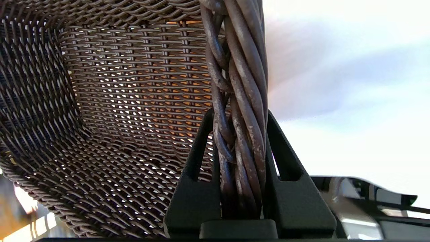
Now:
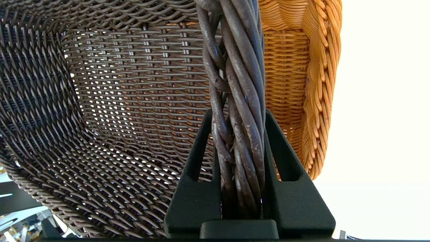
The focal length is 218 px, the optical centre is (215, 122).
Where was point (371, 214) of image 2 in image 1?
[357, 156]
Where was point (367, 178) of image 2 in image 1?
[341, 124]
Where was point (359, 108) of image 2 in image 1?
[312, 68]
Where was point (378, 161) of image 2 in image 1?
[343, 106]
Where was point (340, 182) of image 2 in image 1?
[324, 134]
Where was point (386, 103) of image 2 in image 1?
[328, 57]
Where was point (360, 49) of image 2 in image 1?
[296, 25]
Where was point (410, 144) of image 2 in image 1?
[358, 83]
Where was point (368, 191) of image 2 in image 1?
[347, 135]
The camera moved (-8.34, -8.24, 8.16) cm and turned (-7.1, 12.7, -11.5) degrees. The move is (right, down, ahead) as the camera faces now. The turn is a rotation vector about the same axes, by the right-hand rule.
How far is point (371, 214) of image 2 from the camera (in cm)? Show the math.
Same point in image 1: (357, 156)
Lens distortion: small
Without the rotation = (357, 156) rotated by (7.1, -12.7, 11.5) degrees = (289, 147)
Shift in x = 289 - 371 = -82 px
Pixels from centre = 289 - 215 = 74 px
Depth = (focal length * move right - pixels from centre * move ahead) / shift = (218 * (-8.34) - 74 * 8.16) / (-82) = (-1818.12 - 603.84) / (-82) = -2421.96 / (-82) = 29.5 cm
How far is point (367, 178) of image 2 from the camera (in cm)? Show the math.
Same point in image 1: (341, 124)
Lens distortion: small
Without the rotation = (341, 124) rotated by (7.1, -12.7, 11.5) degrees = (283, 116)
Shift in x = 283 - 367 = -84 px
Pixels from centre = 283 - 215 = 68 px
Depth = (focal length * move right - pixels from centre * move ahead) / shift = (218 * (-8.34) - 68 * 8.16) / (-84) = (-1818.12 - 554.88) / (-84) = -2373 / (-84) = 28.2 cm
